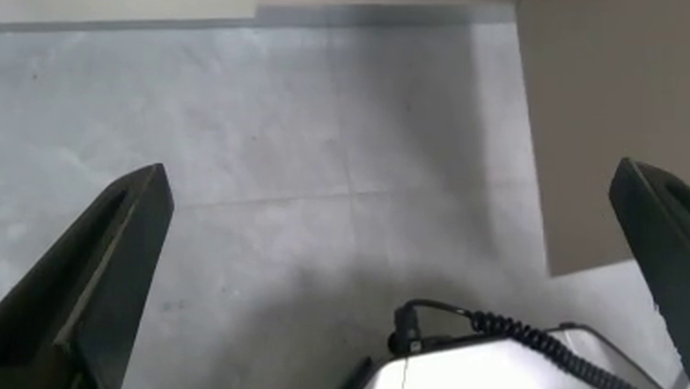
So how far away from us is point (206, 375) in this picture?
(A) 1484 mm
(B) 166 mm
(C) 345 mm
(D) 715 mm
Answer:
D
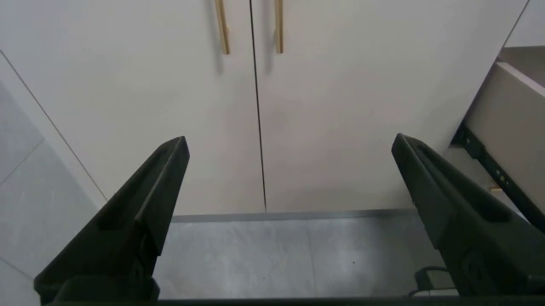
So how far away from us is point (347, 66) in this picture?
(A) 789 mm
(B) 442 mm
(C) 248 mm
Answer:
B
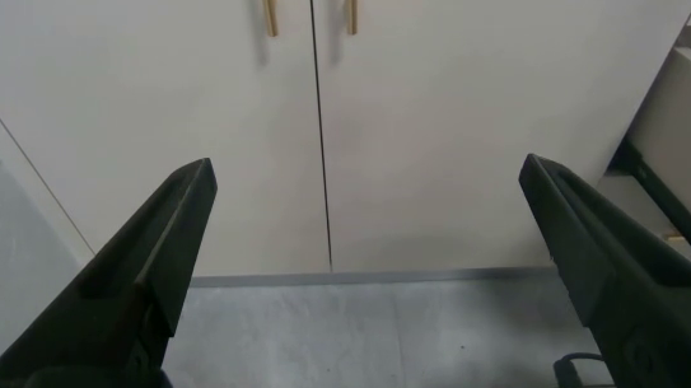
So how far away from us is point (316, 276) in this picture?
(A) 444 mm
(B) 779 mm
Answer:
B
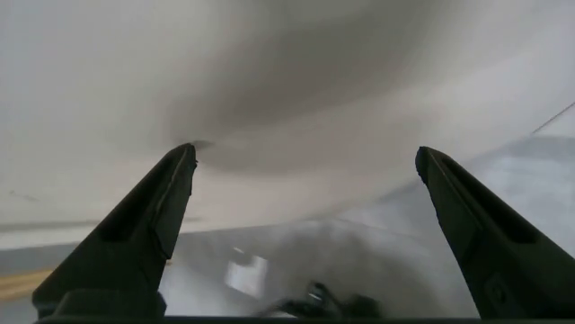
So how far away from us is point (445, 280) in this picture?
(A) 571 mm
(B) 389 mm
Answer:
A
